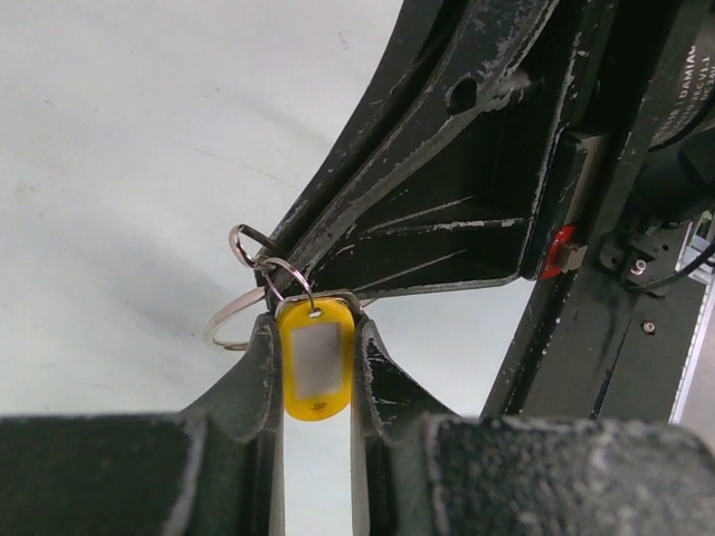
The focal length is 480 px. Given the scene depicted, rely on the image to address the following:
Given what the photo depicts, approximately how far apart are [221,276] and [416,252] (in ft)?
0.914

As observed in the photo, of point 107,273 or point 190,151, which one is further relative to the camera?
point 190,151

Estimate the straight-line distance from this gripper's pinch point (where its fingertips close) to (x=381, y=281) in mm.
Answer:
23

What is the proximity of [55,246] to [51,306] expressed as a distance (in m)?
0.051

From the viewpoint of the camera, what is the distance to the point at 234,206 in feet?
1.370

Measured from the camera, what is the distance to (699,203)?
16.79 inches

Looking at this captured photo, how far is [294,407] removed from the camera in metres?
0.080

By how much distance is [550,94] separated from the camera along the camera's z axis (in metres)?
0.119

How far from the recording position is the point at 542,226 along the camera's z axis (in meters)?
0.142

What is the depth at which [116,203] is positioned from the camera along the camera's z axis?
15.78 inches

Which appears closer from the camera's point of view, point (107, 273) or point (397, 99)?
point (397, 99)

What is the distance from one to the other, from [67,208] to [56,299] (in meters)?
0.080

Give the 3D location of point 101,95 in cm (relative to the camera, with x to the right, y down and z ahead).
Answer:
(-23.7, -15.9, 42.8)

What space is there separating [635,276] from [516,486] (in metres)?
0.479

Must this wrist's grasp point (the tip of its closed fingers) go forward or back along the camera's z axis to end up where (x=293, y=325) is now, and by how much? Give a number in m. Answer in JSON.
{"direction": "back", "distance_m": 0.022}

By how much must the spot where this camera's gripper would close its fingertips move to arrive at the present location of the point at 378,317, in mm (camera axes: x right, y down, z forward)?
(27, 23, 262)

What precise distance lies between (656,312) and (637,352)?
0.148ft

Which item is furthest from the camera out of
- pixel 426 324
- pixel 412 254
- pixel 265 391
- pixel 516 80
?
pixel 426 324

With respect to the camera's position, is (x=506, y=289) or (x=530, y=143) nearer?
(x=530, y=143)

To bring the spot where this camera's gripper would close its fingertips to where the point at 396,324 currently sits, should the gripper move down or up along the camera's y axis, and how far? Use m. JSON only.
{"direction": "down", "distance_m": 0.029}

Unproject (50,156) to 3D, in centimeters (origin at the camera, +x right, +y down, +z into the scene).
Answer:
(-26.9, -9.7, 40.4)

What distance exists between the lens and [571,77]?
4.55 inches

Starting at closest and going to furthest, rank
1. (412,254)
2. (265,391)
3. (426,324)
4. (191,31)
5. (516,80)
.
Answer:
(265,391) → (516,80) → (412,254) → (426,324) → (191,31)

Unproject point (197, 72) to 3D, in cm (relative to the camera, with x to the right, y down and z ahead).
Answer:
(-15.4, -18.8, 45.2)

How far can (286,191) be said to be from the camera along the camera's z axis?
43.0 cm

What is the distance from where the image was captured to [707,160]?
0.388m

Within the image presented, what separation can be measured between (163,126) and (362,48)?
21.4 cm
